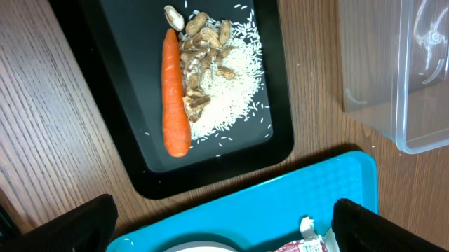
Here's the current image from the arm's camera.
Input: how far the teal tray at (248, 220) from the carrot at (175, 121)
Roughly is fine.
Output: 202 millimetres or so.
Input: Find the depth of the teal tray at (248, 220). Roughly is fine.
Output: It's 345 millimetres away.
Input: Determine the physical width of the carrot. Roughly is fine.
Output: Around 23 millimetres across.
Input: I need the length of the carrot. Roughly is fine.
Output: 127 millimetres, roughly.
